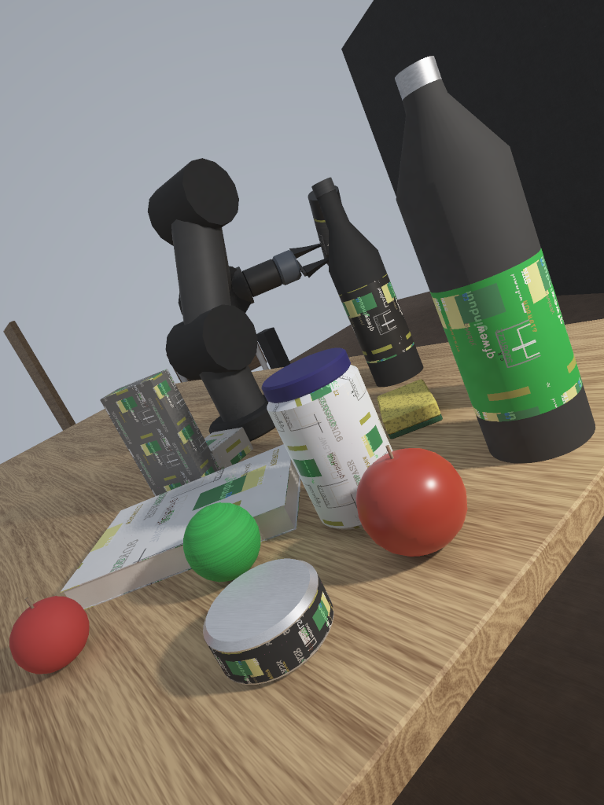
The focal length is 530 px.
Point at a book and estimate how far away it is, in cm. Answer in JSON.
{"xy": [165, 517], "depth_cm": 58.8}
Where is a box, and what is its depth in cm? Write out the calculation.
Pixel: (160, 432)
Endpoints: (133, 383), (185, 483)
Span in pixels = √((185 - 133)² + (483 - 383)²) = 113 px
Actual span ≈ 14.5 cm
Distance = focal length · actual span / span in pixels = 530 · 14.5 / 113 = 68.0 cm
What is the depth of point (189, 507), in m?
0.585
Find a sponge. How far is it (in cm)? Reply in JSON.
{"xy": [408, 409], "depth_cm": 58.5}
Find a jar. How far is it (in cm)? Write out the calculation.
Pixel: (327, 430)
Endpoints: (292, 461), (379, 419)
Span in pixels = √((379 - 292)² + (461 - 419)²) = 97 px
Actual span ≈ 8.1 cm
Distance = focal length · actual span / span in pixels = 530 · 8.1 / 97 = 44.3 cm
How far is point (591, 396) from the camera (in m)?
0.487
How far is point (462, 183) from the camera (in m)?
0.364
